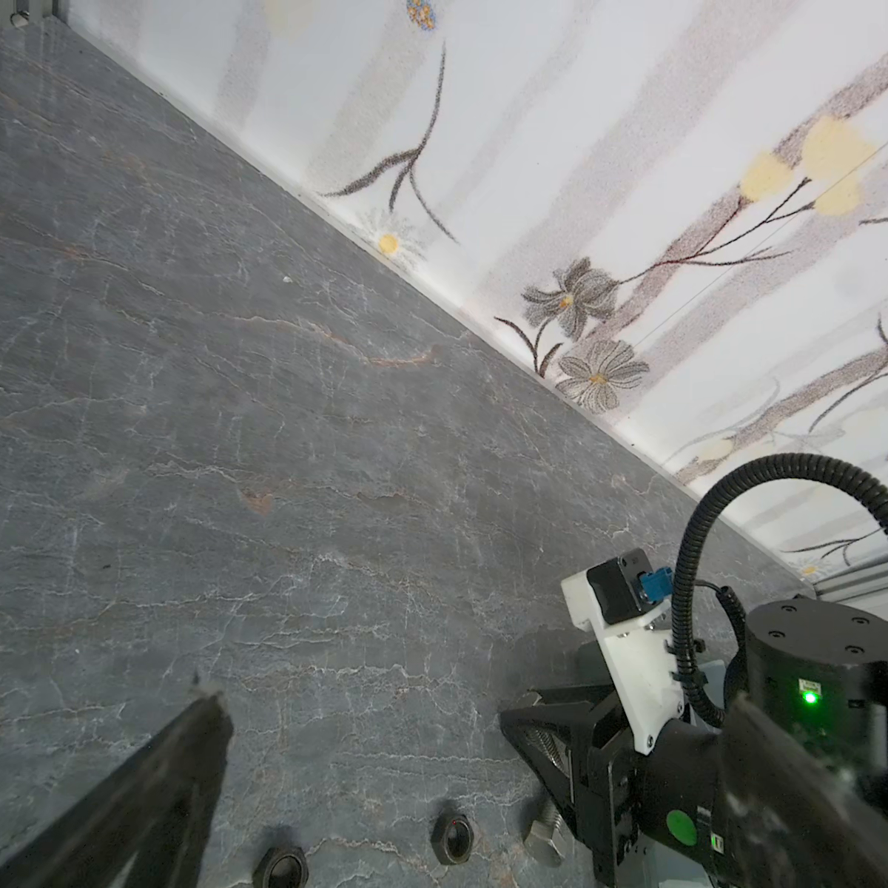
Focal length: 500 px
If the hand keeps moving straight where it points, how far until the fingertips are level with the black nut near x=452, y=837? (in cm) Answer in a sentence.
The along-axis distance from the fingertips to the black nut near x=452, y=837 works out to 9.3 centimetres.
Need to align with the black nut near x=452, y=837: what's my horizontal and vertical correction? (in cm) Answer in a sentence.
The lateral and vertical move bringing the gripper in line with the black nut near x=452, y=837 is 0.8 centimetres to the left and 22.6 centimetres down.
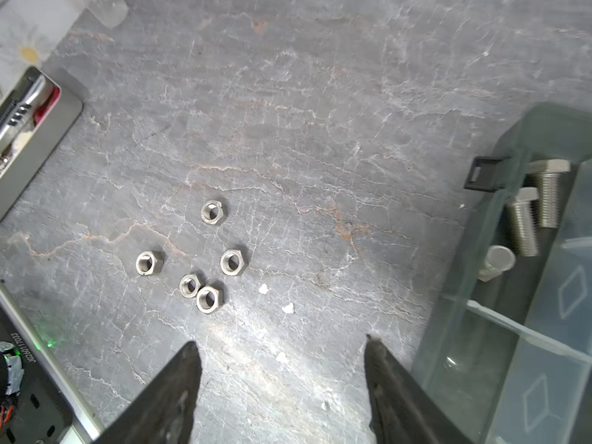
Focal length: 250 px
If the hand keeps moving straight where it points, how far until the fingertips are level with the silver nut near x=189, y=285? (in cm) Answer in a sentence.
The along-axis distance from the fingertips to the silver nut near x=189, y=285 works out to 14.1 centimetres.
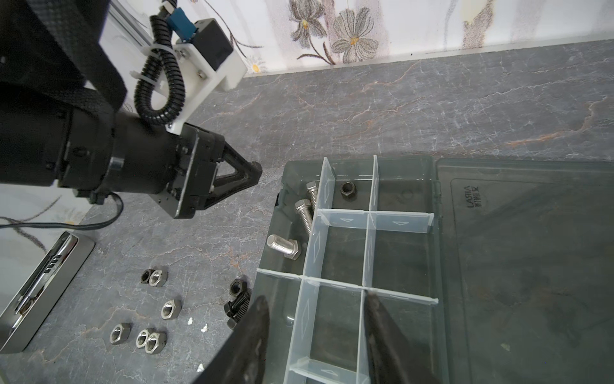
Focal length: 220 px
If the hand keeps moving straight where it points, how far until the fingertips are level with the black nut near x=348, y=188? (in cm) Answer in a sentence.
The along-axis distance from the fingertips to the black nut near x=348, y=188 works out to 22.1 centimetres.
